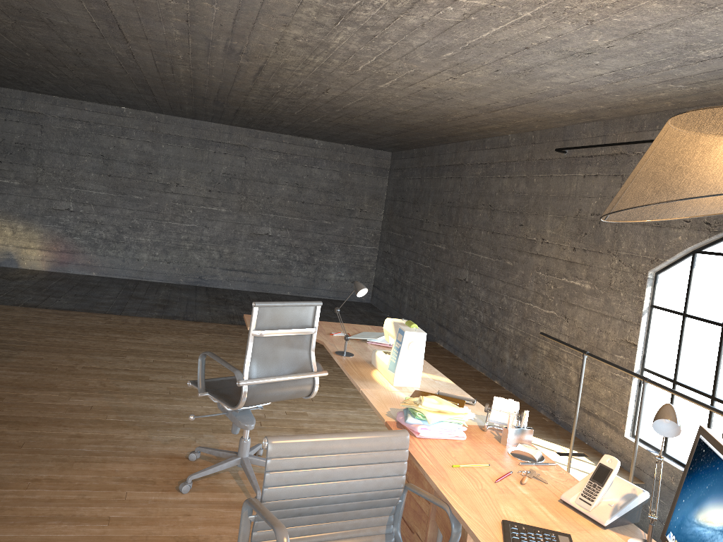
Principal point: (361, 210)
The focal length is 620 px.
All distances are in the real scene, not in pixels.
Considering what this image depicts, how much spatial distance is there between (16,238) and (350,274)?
5.12 m

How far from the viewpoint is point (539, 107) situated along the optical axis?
193 inches

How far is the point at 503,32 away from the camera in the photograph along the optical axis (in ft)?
10.2

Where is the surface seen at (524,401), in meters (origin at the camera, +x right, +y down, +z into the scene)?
(1.48, 1.72, 5.63)

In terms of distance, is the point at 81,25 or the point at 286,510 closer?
the point at 286,510

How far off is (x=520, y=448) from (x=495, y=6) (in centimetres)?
185

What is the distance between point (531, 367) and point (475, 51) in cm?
322

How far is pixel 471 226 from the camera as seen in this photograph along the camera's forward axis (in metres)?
7.20

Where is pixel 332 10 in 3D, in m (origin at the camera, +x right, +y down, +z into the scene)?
(-0.14, -1.02, 3.16)

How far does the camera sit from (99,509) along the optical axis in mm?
2872

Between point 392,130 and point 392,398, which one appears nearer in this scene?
point 392,398

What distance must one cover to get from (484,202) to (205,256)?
4906mm

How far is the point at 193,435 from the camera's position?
3.86m

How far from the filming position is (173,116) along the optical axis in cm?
968

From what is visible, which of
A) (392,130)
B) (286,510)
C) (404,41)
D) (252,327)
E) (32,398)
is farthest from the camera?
(392,130)

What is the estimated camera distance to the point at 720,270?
2041 centimetres

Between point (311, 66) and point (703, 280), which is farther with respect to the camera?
point (703, 280)

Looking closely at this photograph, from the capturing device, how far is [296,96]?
6055mm

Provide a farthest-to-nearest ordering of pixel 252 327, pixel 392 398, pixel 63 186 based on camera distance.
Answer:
1. pixel 63 186
2. pixel 252 327
3. pixel 392 398

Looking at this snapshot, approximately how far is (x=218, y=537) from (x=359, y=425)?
5.85 feet

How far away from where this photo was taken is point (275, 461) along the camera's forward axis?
5.86 feet

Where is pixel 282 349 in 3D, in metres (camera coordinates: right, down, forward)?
(-0.41, 0.72, 3.22)

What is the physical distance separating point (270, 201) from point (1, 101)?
4.15 m
